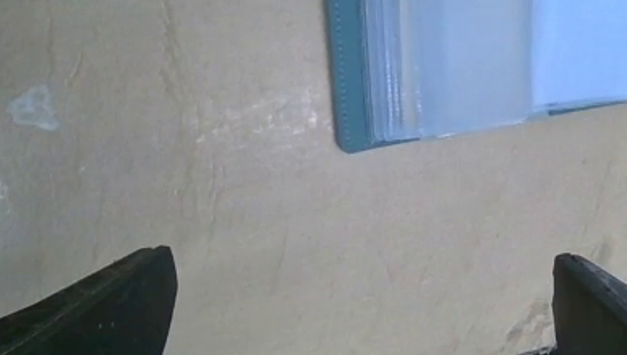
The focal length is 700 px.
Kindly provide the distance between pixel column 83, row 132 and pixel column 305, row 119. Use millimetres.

85 millimetres

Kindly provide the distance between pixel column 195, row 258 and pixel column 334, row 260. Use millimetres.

62 millimetres

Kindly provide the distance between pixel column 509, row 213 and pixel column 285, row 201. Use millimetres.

114 millimetres

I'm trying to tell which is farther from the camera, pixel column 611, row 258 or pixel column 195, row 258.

pixel column 611, row 258

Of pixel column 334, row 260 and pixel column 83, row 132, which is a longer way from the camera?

pixel column 334, row 260

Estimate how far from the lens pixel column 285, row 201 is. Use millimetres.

303 millimetres

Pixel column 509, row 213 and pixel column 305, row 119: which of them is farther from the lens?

pixel column 509, row 213

